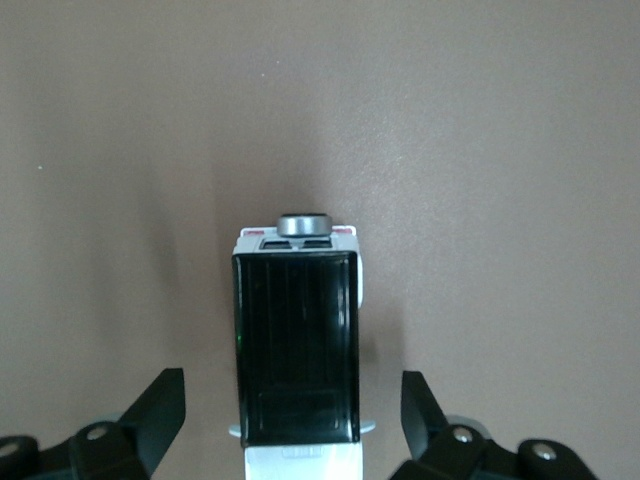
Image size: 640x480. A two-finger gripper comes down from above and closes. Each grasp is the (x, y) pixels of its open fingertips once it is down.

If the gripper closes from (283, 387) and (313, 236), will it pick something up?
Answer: No

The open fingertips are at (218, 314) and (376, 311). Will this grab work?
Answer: Yes

